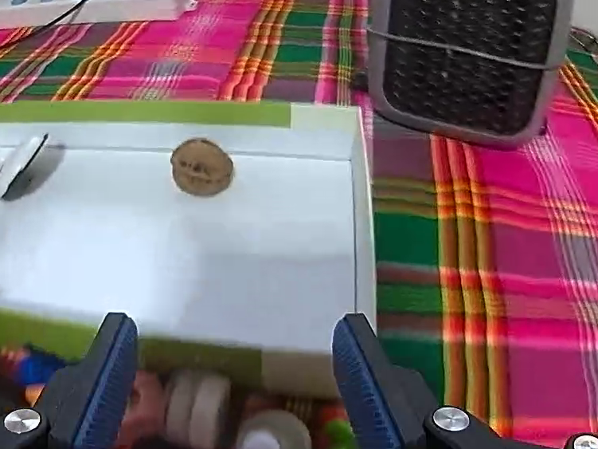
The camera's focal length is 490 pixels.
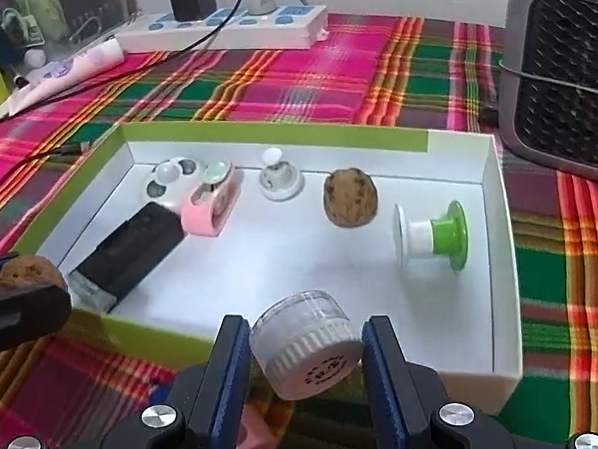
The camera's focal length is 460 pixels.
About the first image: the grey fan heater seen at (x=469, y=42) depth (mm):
235
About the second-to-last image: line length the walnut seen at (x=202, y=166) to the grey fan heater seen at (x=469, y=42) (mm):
161
